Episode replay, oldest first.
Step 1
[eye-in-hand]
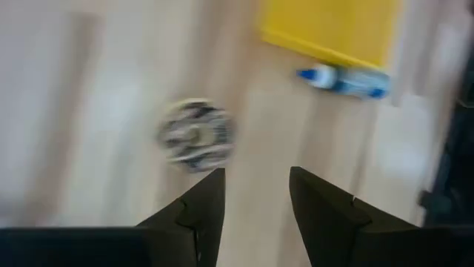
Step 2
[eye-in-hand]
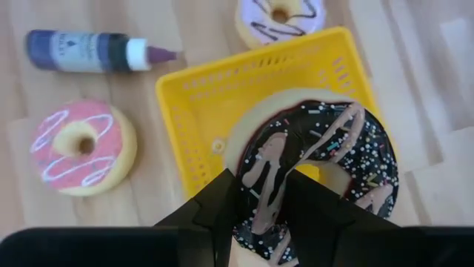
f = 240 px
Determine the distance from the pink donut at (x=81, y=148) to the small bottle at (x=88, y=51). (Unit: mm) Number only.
81
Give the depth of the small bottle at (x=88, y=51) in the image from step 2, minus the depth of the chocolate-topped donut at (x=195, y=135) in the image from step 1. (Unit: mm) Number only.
-69
